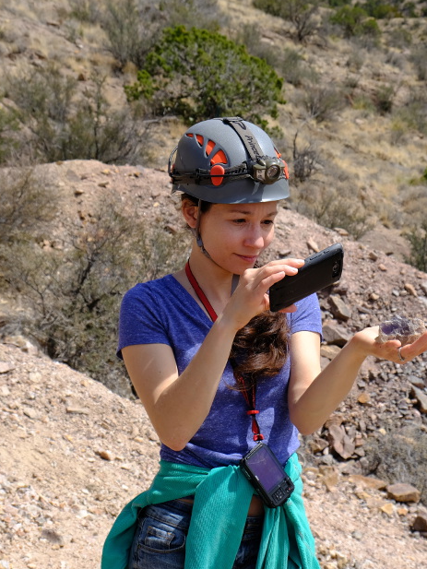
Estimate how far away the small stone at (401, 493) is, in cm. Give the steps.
Opposite edges: (386, 492), (420, 492)
Physical size ≈ 23.3 cm
Apparent size = 420 - 386 = 34 px
Focal length ≈ 700 px
Distance = focal length * physical size / apparent size = 700 * 23.3 / 34 = 479.7 cm
